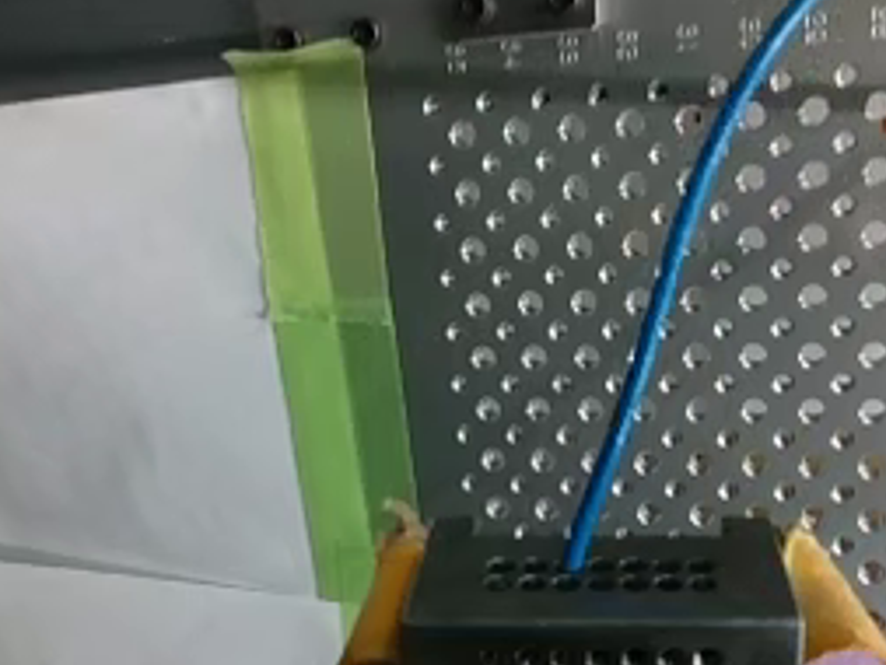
Horizontal move in the image needed to bring the green tape to the dark connector: right.
the dark connector is the destination; in depth from the camera, the green tape goes closer
In this shot, the vertical image direction of the green tape with respect to the dark connector is up.
